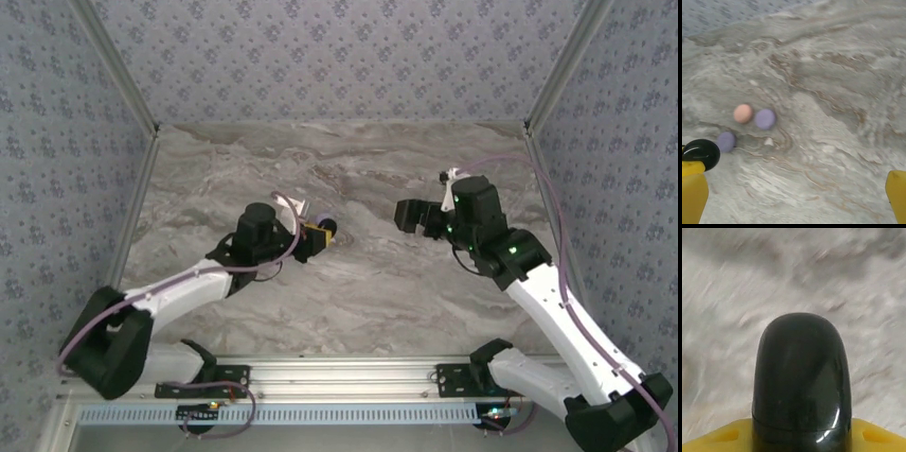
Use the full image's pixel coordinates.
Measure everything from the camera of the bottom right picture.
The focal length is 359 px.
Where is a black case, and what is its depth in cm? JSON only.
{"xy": [801, 399], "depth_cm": 6.7}
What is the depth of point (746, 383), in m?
0.263
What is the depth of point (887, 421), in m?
0.313
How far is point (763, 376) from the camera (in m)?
0.072
